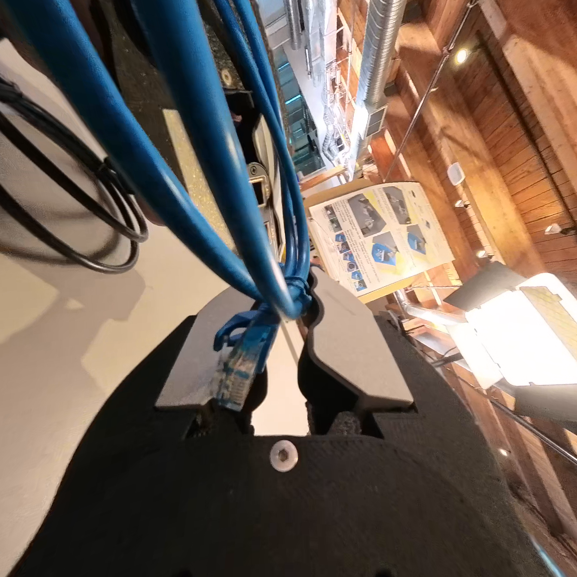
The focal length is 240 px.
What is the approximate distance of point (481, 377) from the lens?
2.084ft

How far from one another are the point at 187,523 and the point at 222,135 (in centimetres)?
6.7

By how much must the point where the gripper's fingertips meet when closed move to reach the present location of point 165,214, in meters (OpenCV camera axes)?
(-0.023, -0.006, -0.097)

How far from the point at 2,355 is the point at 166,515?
0.123m

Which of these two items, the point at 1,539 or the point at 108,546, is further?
the point at 1,539

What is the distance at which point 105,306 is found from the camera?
6.35 inches

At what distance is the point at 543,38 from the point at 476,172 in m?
1.340

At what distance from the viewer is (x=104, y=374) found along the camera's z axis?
0.144 m

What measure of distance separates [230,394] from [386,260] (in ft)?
2.202

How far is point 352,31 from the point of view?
4084mm

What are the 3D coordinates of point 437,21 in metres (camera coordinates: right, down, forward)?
(1.843, -3.312, 3.003)

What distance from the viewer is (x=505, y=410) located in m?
4.200

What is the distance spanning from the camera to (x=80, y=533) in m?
0.040

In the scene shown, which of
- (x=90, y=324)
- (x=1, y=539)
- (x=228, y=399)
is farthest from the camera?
(x=90, y=324)

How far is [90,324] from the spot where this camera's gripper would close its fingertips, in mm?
124

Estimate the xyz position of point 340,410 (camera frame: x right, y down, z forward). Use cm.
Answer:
(1.4, 3.4, 6.7)

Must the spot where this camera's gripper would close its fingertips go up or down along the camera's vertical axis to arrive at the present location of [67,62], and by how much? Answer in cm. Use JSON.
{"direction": "up", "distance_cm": 2.4}

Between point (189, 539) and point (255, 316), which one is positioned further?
point (255, 316)

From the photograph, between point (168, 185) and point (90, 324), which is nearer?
point (168, 185)

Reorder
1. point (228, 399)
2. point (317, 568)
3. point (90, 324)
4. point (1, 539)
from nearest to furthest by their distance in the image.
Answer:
point (317, 568) → point (228, 399) → point (1, 539) → point (90, 324)

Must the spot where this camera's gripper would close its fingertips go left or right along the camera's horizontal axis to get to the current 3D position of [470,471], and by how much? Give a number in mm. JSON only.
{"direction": "right", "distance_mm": 39}

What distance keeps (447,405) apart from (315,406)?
0.116 ft

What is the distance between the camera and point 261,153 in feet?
0.453

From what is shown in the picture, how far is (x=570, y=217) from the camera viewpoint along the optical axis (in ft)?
7.795

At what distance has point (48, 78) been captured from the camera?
194mm

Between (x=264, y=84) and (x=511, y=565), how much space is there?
6.89 inches

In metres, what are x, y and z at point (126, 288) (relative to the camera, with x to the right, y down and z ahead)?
(-0.123, 0.000, 0.184)
